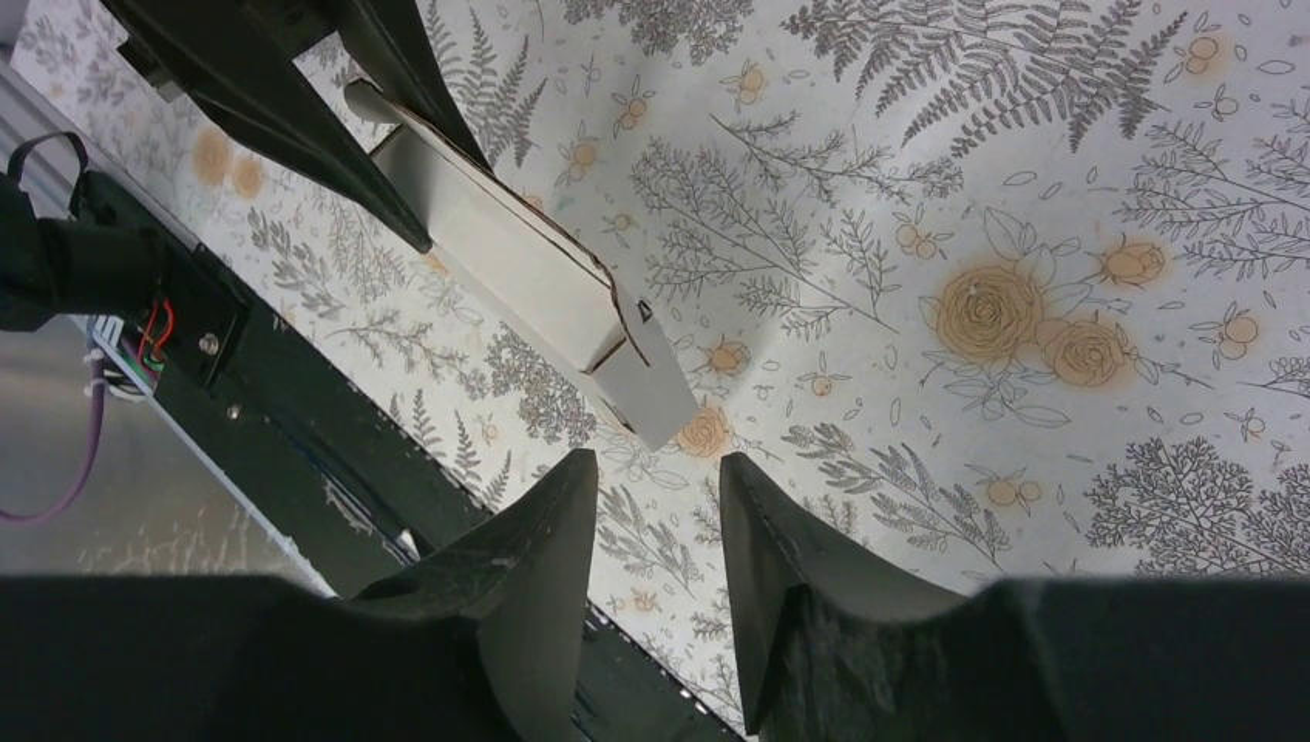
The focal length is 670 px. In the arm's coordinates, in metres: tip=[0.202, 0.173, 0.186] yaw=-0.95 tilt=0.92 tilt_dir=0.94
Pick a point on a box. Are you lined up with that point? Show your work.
Box: pixel (526, 271)
Where the gripper would land if lowered vertically: (807, 409)
Offset right in the image ≈ -0.059 m
Offset up in the image ≈ 0.050 m
Image right, in the arm's axes = (cos(yaw), sin(yaw)) = (cos(-0.95), sin(-0.95)) = (0.582, -0.813)
Image up, in the arm's axes = (-sin(yaw), cos(yaw)) = (0.813, 0.582)
Move = offset right × image right + offset up × image up = -0.059 × (0.582, -0.813) + 0.050 × (0.813, 0.582) = (0.006, 0.077) m
Target = tip + move = (0.202, 0.173) + (0.006, 0.077) = (0.208, 0.250) m
Distance to move = √(0.006² + 0.077²) = 0.077 m
Lined up (within 0.02 m)? 0.077 ≥ 0.02, so no
